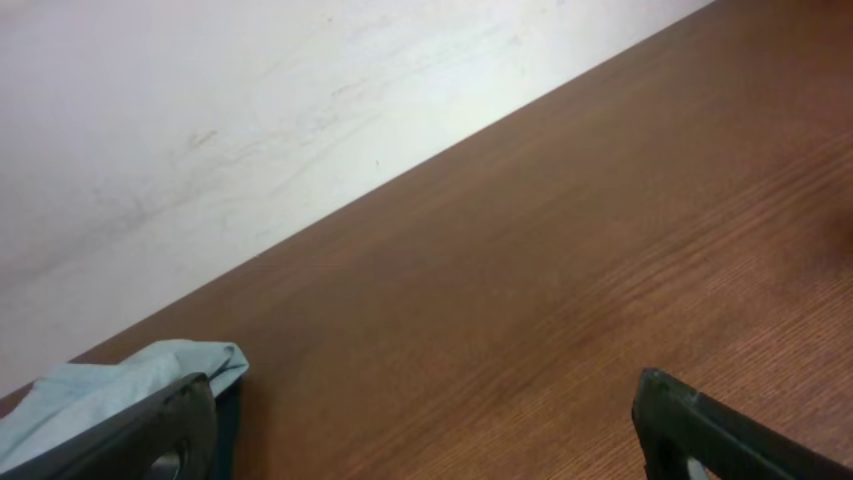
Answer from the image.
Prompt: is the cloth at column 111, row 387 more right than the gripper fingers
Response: No

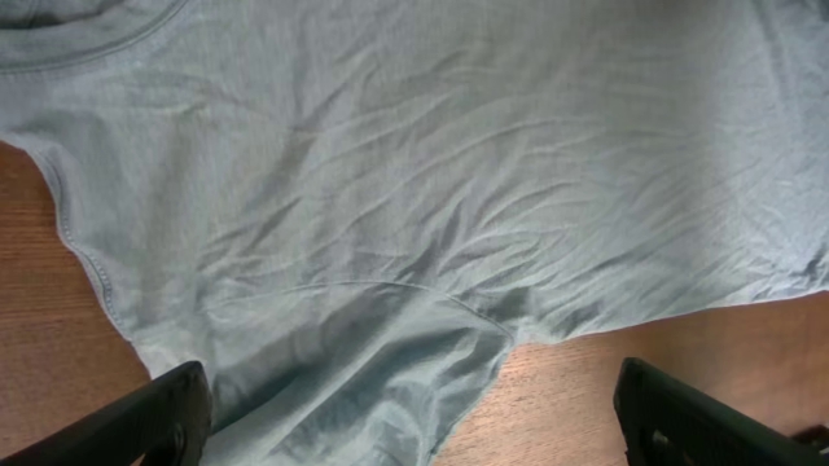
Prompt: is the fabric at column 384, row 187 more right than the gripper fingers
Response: No

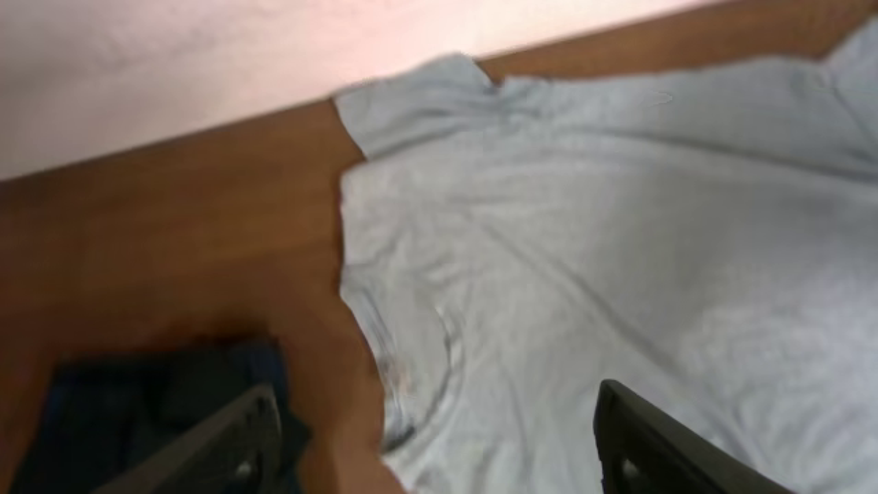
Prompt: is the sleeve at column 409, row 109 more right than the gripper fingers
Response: No

